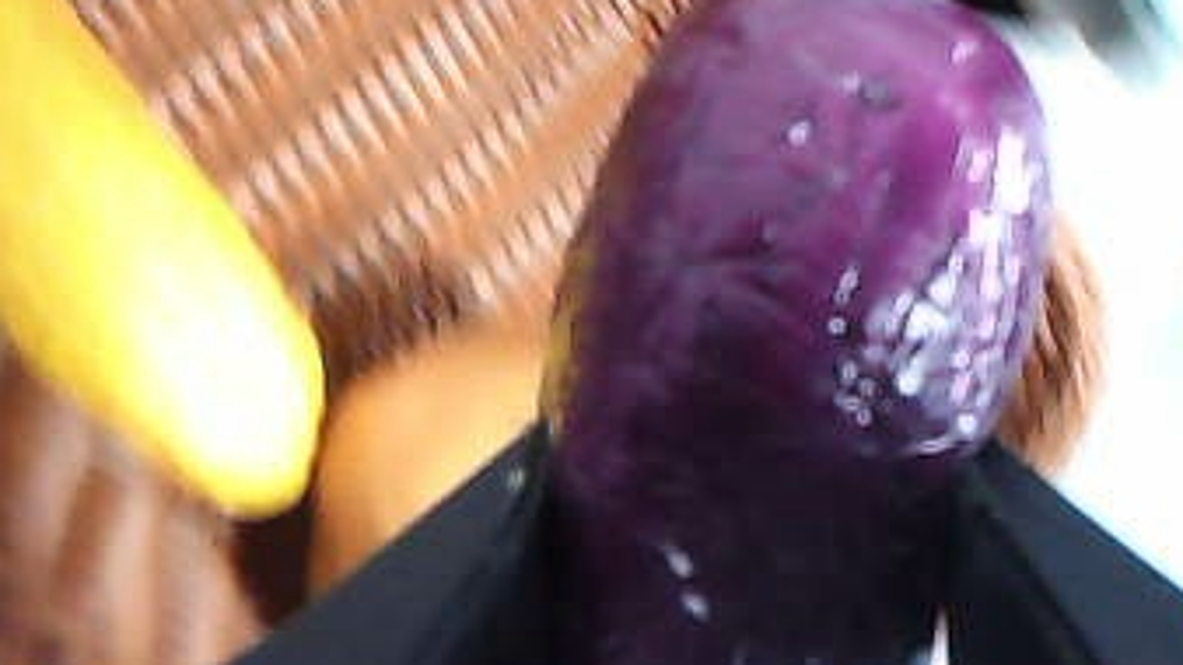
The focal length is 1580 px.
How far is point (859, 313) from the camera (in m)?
0.091
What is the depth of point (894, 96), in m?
0.092
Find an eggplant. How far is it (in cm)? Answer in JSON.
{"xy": [810, 243], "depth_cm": 9.0}
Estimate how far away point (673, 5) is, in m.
0.385
